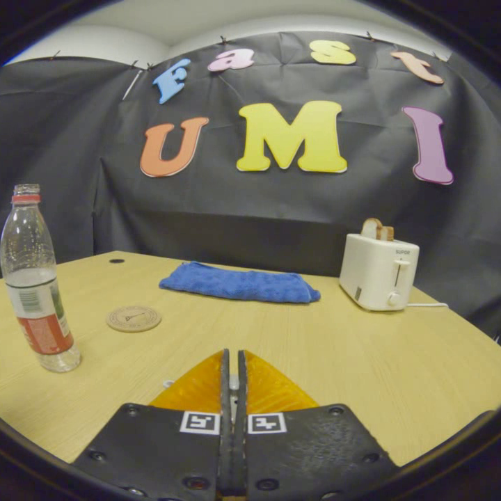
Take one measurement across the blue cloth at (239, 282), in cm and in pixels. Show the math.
Physical size: about 34.8 cm
Opposite edges: (171, 275), (319, 292)
Apparent size = sqrt((319 - 171)^2 + (292 - 275)^2) = 149 px
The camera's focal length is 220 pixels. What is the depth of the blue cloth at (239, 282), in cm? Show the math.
Distance = focal length * physical size / apparent size = 220 * 34.8 / 149 = 51.4 cm
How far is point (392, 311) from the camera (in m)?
0.38
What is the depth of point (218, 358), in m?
0.13
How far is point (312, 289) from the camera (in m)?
0.50
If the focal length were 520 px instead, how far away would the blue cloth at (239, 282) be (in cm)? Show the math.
Distance = focal length * physical size / apparent size = 520 * 34.8 / 149 = 121.4 cm
